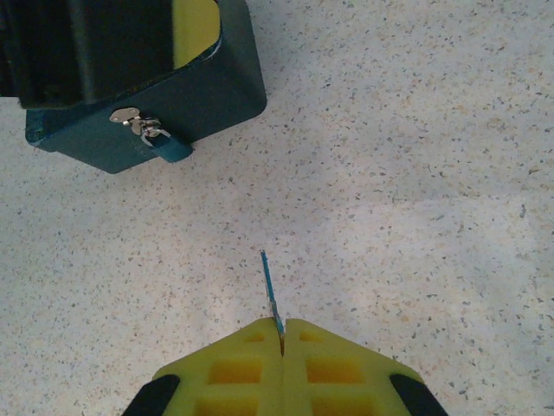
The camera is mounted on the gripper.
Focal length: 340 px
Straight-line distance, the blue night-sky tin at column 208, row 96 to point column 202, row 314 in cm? Around 15.5 centimeters.
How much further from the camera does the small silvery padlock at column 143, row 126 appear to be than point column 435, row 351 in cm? The gap is 6.2 centimeters.
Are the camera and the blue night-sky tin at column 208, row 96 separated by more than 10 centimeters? Yes
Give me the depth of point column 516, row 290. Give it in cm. Depth: 18.0 centimeters.
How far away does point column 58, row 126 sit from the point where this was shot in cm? I'd say 24.2 centimeters.
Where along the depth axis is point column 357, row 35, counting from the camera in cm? Maybe 25.4 centimeters.
